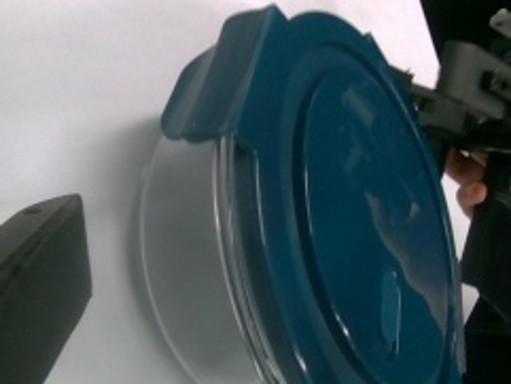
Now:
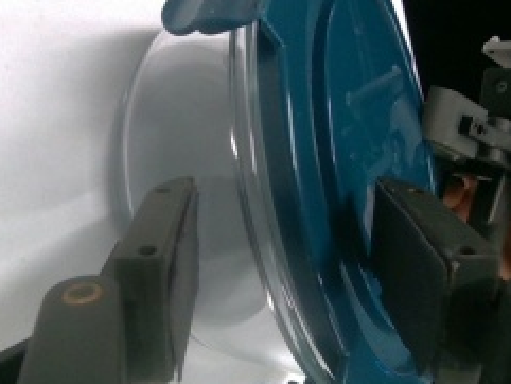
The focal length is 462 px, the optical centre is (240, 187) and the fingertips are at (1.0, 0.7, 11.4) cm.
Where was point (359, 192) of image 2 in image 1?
[343, 261]
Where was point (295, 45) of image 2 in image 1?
[270, 142]
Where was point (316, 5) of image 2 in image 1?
[298, 96]
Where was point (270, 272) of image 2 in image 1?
[255, 343]
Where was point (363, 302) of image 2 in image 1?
[355, 366]
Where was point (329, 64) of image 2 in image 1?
[309, 145]
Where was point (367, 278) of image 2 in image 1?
[360, 346]
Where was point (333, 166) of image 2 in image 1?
[311, 238]
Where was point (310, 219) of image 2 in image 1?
[288, 299]
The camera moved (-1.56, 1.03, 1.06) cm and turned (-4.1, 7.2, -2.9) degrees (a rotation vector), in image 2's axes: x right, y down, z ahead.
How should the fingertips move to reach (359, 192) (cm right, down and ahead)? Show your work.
Match in image 1: (343, 261)
Lens distortion: small
Corrected for the turn = (343, 261) rotated by (4.1, -7.2, 2.9) degrees = (280, 230)
Shift in x = 280 - 359 = -79 px
Pixels from centre = 280 - 240 = 40 px
Depth = (focal length * move right - pixels from centre * move ahead) / shift = (462 * (-1.56) - 40 * 1.06) / (-79) = (-720.72 - 42.4) / (-79) = -763.12 / (-79) = 9.7 cm
Right of the camera = (x - centre x) * depth / focal length = (359 - 240) * 9.7 / 462 = 2.5 cm
Down from the camera = (y - centre y) * depth / focal length = (192 - 187) * 9.7 / 462 = 0.1 cm
From the fingertips = (right, down, depth) - fingertips = (2.5, 0.1, 9.7) - (1.0, 0.7, 11.4) = (1.5, -0.6, -1.7) cm
Between the fingers? maybe
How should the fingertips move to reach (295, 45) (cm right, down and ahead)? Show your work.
Match in image 1: (270, 142)
Lens distortion: small
Corrected for the turn = (270, 142) rotated by (4.1, -7.2, 2.9) degrees = (215, 108)
Shift in x = 215 - 295 = -80 px
Pixels from centre = 215 - 240 = -25 px
Depth = (focal length * move right - pixels from centre * move ahead) / shift = (462 * (-1.56) - (-25) * 1.06) / (-80) = (-720.72 - (-26.5)) / (-80) = -694.22 / (-80) = 8.7 cm
Right of the camera = (x - centre x) * depth / focal length = (295 - 240) * 8.7 / 462 = 1.0 cm
Down from the camera = (y - centre y) * depth / focal length = (45 - 187) * 8.7 / 462 = -2.7 cm
From the fingertips = (right, down, depth) - fingertips = (1.0, -2.7, 8.7) - (1.0, 0.7, 11.4) = (0.0, -3.4, -2.7) cm
Between the fingers? no
